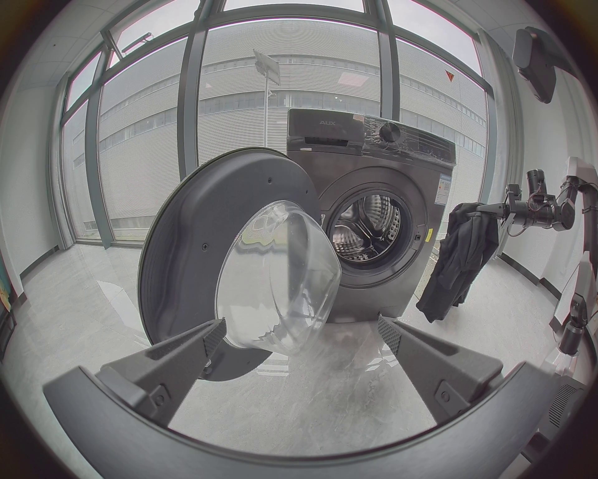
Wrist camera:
> What's the camera depth reading for the spot at (342, 211) (cm)? A rough figure will do. Just the number.
49
> Am I right that the spot at (204, 220) is closer to the camera than the spot at (239, 163), or not? (Y/N)
Y
> distance camera the door at (200, 250)
[cm] A rough figure will do. Just the number.
15
> Which object, the spot at (375, 322) or the spot at (426, 146), has more distance to the camera?
spot at (375, 322)
> Guess how far the spot at (295, 145) is from the lens. [cm] A rough figure will do. Just the number.
41
> Tell me how far into the scene the spot at (436, 155) sits, measured from the camera. [cm] A rough figure will do. Just the number.
39
